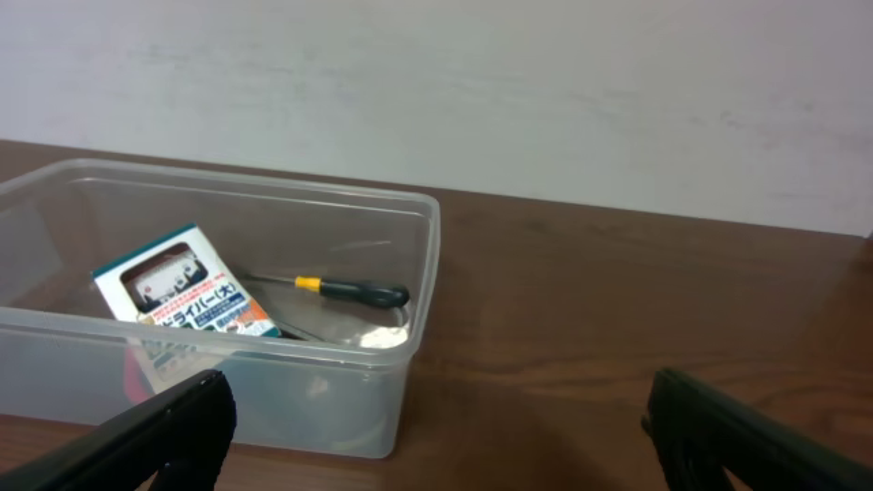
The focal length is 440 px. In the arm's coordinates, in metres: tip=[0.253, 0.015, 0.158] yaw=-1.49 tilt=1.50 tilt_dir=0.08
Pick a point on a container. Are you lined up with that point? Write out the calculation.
Container: at (86, 209)
Spot straight below the gripper: below the picture
Offset right in the picture ≈ -0.283 m
Offset up in the picture ≈ 0.261 m
Picture right, in the arm's axes = (cos(yaw), sin(yaw)) = (cos(-1.49), sin(-1.49)) = (0.081, -0.997)
Picture up, in the arm's axes = (-sin(yaw), cos(yaw)) = (0.997, 0.081)
Move = offset right × picture right + offset up × picture up = -0.283 × (0.081, -0.997) + 0.261 × (0.997, 0.081) = (0.237, 0.303) m
Target = tip + move = (0.253, 0.015) + (0.237, 0.303) = (0.490, 0.318) m
Distance to move = √(0.237² + 0.303²) = 0.385 m
Lined up (within 0.02 m)? 0.385 ≥ 0.02, so no
